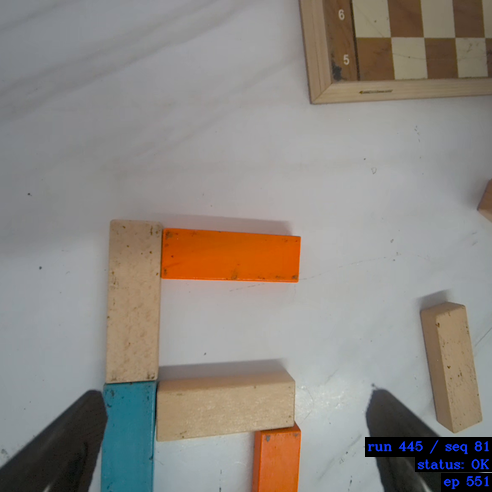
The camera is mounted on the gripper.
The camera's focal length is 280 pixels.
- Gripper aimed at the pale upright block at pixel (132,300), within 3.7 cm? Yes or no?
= no
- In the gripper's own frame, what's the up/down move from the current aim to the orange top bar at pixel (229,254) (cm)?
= 0.3 up
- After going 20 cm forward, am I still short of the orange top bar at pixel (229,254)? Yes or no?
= no
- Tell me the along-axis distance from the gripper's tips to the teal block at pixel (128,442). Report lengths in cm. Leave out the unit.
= 3.8
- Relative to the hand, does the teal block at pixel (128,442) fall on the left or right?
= left
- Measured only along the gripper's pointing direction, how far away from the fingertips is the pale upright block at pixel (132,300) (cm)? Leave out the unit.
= 7.3
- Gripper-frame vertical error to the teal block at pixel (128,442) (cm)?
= 8.4 down
